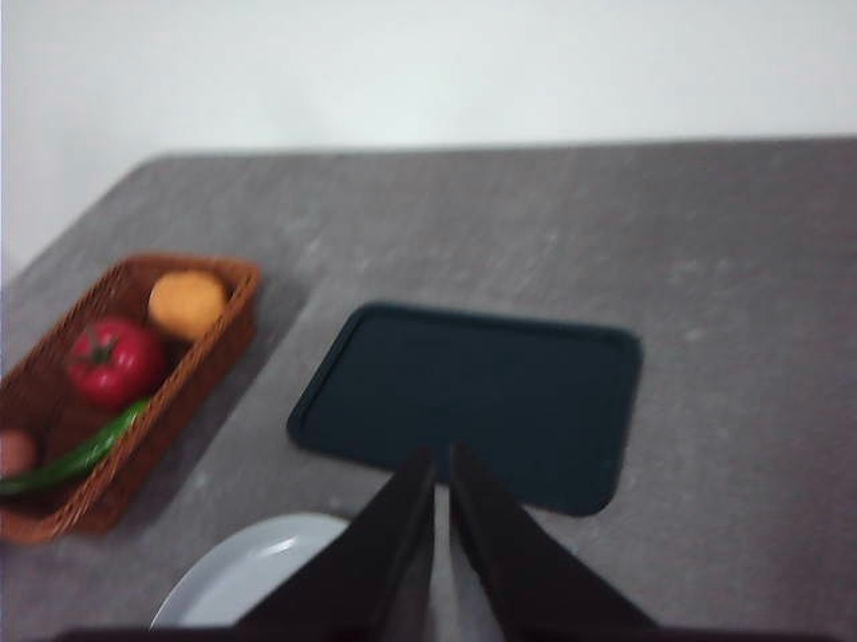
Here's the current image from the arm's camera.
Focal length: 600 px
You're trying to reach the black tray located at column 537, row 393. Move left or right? right
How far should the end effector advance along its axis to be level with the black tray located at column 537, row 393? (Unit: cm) approx. 31.6 centimeters
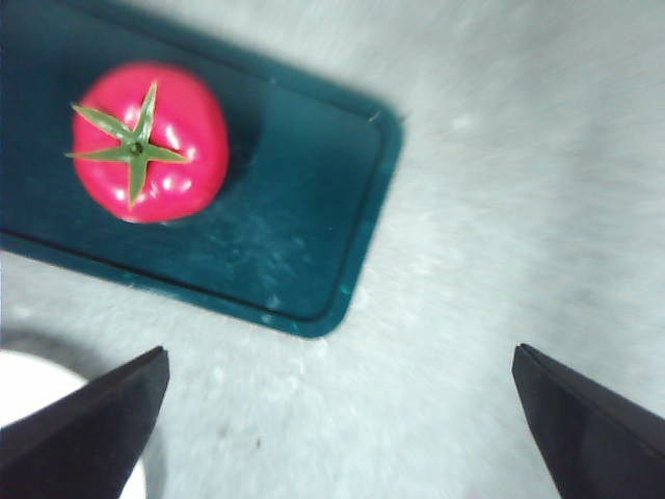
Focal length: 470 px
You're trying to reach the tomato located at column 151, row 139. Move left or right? left
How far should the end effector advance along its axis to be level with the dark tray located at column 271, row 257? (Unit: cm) approx. 18.1 centimeters
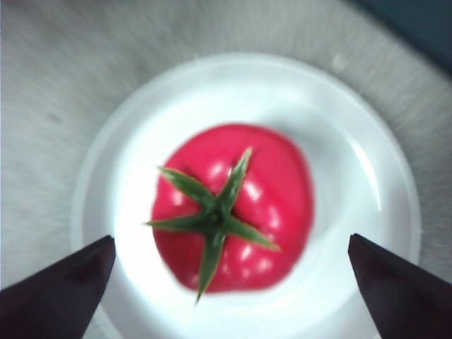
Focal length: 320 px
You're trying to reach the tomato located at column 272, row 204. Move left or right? right
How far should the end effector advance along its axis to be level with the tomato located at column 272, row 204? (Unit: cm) approx. 1.0 centimeters
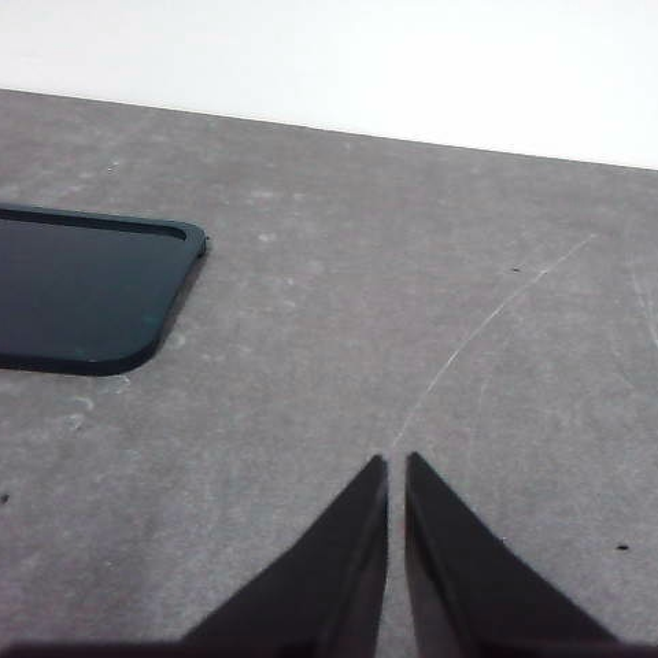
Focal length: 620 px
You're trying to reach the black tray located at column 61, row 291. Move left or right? left
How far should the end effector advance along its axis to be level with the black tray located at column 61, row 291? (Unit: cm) approx. 23.4 centimeters
